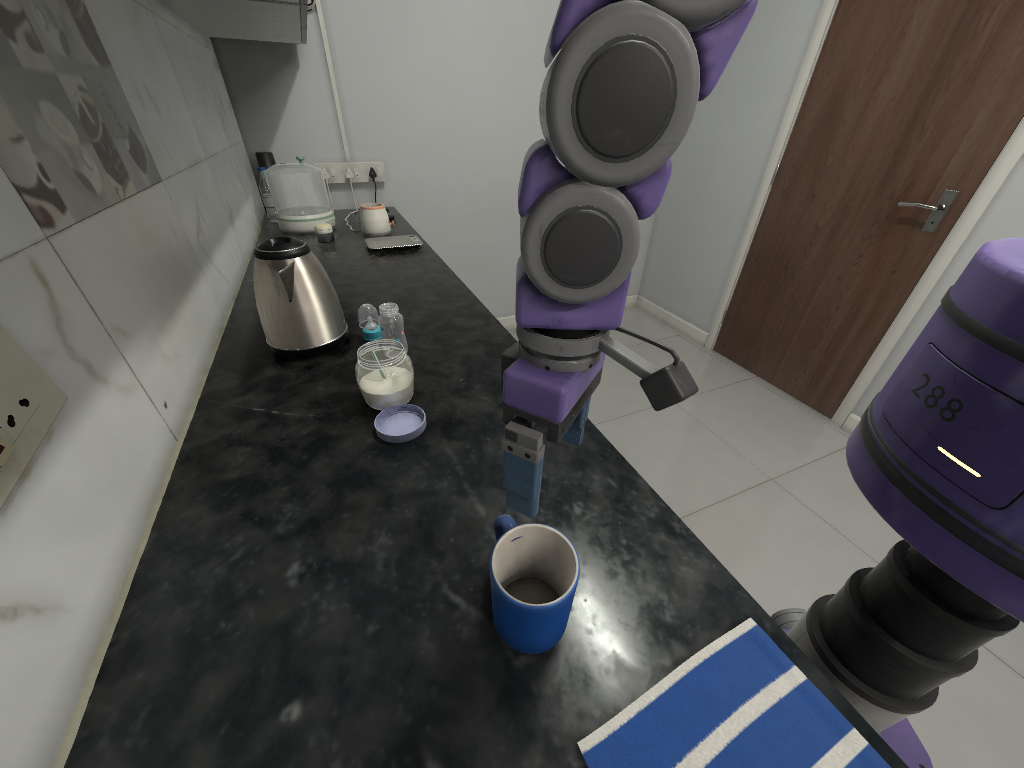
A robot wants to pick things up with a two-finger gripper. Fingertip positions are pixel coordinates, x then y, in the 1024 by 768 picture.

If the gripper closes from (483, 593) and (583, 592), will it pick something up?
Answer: Yes

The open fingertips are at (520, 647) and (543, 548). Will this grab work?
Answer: No

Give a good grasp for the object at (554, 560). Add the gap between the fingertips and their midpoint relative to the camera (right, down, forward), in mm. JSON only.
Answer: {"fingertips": [[483, 591], [582, 590]], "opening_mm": 90, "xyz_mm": [19, 188, 350]}

